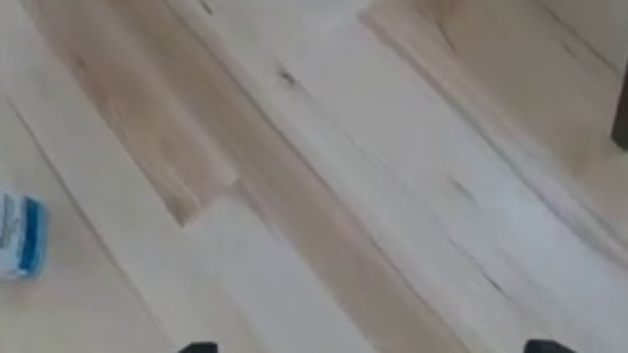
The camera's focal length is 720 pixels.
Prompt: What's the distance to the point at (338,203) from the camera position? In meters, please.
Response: 0.390

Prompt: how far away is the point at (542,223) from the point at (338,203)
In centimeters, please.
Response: 10.6

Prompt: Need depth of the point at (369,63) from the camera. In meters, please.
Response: 0.413

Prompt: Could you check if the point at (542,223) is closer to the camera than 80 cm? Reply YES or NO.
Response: YES

